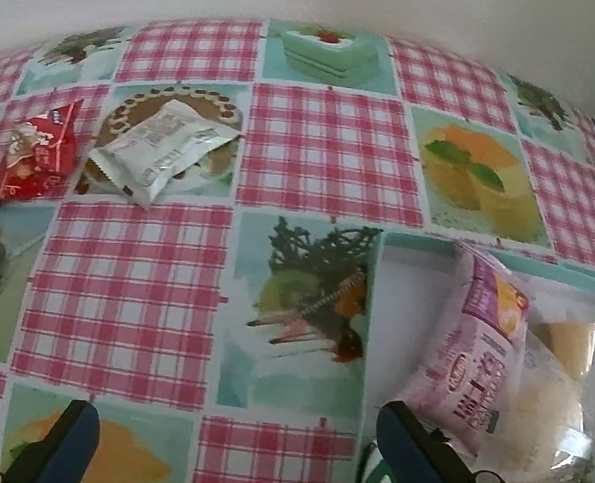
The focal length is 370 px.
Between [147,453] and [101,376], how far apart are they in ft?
0.16

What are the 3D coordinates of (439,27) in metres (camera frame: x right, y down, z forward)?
(0.162, -0.236, 0.334)

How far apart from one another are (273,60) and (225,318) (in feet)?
0.73

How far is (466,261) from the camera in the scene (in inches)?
7.19

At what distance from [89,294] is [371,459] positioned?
17.4 cm

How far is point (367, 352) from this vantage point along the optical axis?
0.16 meters

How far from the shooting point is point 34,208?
0.21 m

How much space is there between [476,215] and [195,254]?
0.19 meters

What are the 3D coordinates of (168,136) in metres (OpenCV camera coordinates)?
(-0.082, -0.072, 0.227)

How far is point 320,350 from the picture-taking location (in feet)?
0.61

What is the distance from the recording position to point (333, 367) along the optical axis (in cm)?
18.3

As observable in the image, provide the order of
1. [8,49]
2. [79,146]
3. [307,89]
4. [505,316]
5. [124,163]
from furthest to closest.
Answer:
[8,49] → [307,89] → [79,146] → [124,163] → [505,316]

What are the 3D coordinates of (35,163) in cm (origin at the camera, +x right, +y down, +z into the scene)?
(-17.3, -6.1, 20.2)

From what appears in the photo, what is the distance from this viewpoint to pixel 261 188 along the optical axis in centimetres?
23.3

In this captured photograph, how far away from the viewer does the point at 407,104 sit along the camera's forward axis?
28.7 cm

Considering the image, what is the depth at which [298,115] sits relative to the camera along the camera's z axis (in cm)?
26.9

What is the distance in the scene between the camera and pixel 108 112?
259 mm

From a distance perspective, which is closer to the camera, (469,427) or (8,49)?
(469,427)

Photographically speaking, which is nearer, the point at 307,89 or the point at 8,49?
the point at 307,89

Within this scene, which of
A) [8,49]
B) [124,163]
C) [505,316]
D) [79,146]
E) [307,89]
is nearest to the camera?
[505,316]

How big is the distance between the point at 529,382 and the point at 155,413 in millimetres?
194

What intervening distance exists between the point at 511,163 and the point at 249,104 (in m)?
0.22

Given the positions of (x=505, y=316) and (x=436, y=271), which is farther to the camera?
(x=436, y=271)
